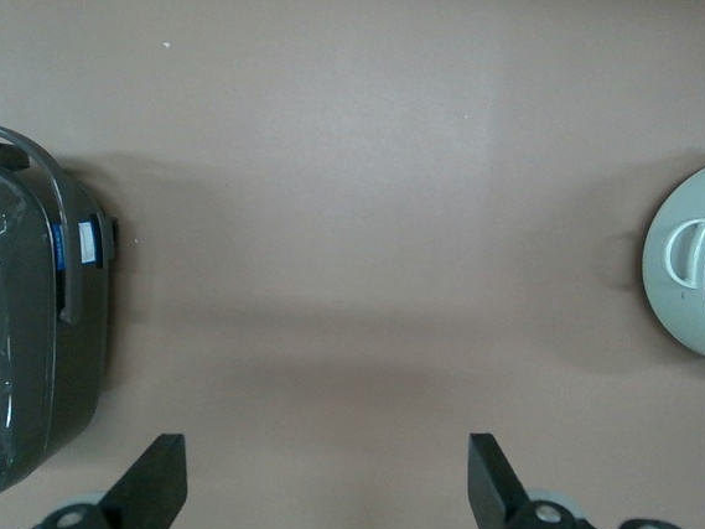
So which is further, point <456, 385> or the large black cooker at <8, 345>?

point <456, 385>

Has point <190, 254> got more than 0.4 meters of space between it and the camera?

yes

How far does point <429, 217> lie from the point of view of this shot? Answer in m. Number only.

0.596

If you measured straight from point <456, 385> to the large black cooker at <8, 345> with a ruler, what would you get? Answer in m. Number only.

0.492

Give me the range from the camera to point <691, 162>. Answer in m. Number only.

0.576

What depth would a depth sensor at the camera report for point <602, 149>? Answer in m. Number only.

0.579

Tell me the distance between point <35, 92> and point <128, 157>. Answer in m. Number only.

0.140

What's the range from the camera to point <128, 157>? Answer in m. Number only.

0.602

